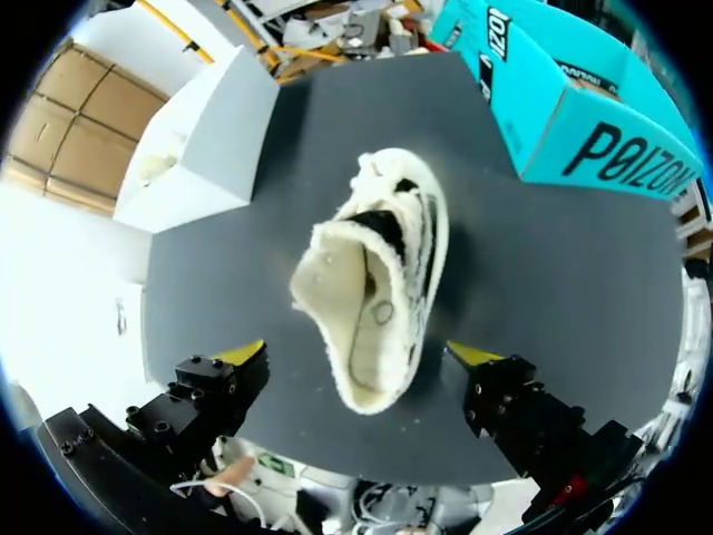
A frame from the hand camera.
**Question:** Point column 332, row 304 is how far from the camera, in millimetres?
**Answer:** Point column 332, row 304 sits about 184 millimetres away.

**Question:** Need depth of point column 322, row 174 from the camera. Use millimetres.
**Answer:** 301 millimetres from the camera.

**Question:** What depth does the camera see point column 300, row 71 at, in millimetres?
**Answer:** Close to 1372 millimetres.

**Question:** how far point column 371, row 424 from point column 332, row 304
Use millimetres.
**Answer:** 161 millimetres or so.

**Question:** What's the distance from my viewpoint to point column 314, row 385, in millimetres?
**Answer:** The camera is 257 millimetres from point column 314, row 385.

**Question:** Along the viewing direction, how far away is point column 286, row 235, in millimetres?
**Answer:** Around 301 millimetres.

**Question:** What is the distance between the camera and point column 476, row 162, in millimetres?
**Answer:** Somewhere near 238 millimetres.

